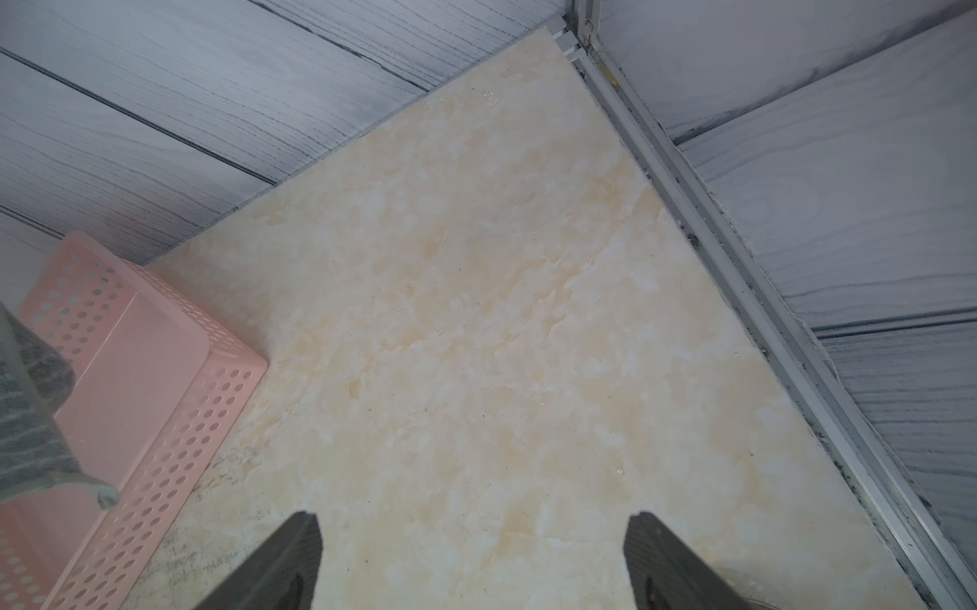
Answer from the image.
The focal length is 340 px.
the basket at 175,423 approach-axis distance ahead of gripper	175 mm
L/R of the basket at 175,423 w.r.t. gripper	Left
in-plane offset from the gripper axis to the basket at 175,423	Left 285 mm, then down 133 mm
